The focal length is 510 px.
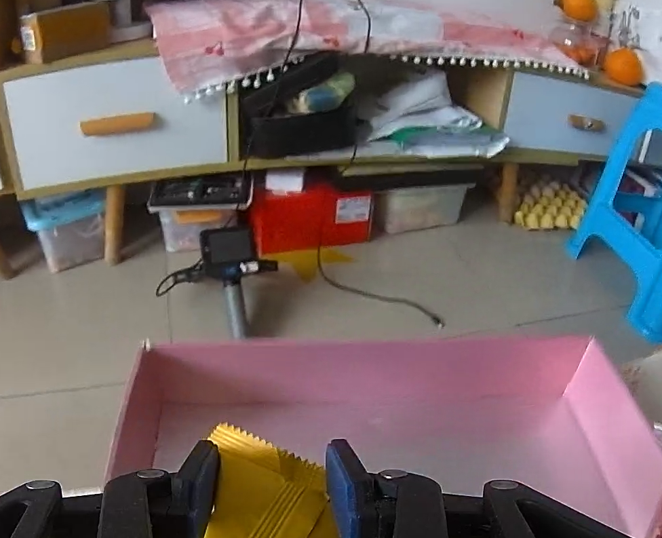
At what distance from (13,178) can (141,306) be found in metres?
0.324

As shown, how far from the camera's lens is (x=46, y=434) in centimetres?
59.5

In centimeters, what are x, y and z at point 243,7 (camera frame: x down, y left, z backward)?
(-45.7, 13.8, -78.4)

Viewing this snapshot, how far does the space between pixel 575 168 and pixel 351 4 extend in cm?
78.1

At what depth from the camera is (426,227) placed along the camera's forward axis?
3.634ft

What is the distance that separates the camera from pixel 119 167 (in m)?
0.792

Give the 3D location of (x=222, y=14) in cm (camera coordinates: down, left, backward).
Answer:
(-43.0, 16.7, -75.8)

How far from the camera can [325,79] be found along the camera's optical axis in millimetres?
811

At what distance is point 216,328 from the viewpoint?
805mm

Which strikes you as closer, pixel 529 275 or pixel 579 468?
pixel 579 468

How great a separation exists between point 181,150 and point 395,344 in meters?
0.673

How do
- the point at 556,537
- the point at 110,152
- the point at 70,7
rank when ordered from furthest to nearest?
the point at 110,152 > the point at 70,7 > the point at 556,537

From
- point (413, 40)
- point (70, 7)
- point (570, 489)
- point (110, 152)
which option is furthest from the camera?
point (413, 40)

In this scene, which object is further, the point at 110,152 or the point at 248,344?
the point at 110,152

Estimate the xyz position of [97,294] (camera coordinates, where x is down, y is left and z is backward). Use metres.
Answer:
(0.040, 0.420, -0.845)

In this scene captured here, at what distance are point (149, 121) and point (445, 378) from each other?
0.672 m

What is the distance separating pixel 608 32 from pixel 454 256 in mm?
814

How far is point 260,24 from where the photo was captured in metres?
0.763

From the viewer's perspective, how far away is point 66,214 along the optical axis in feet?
2.748

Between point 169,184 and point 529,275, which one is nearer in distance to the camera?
point 169,184

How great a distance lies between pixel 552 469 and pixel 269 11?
0.800 metres

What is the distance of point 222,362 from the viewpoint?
24.2cm

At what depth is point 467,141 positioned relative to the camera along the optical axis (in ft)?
3.115
